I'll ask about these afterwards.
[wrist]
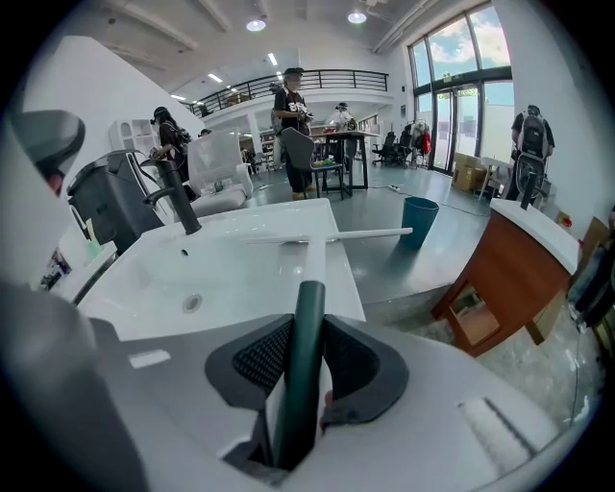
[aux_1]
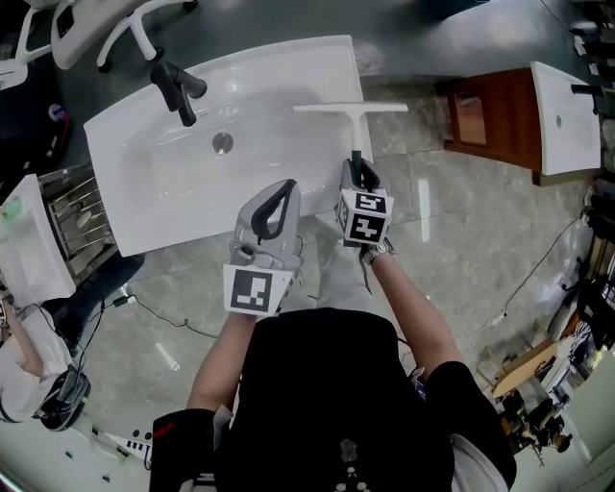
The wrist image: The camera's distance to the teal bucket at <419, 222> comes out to 72 cm.
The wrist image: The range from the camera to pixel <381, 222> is 114 cm.
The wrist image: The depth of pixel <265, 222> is 27 cm.
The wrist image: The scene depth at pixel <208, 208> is 71 cm.
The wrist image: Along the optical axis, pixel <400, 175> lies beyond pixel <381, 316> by 183 cm.
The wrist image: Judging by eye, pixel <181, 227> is 33 cm from the camera.
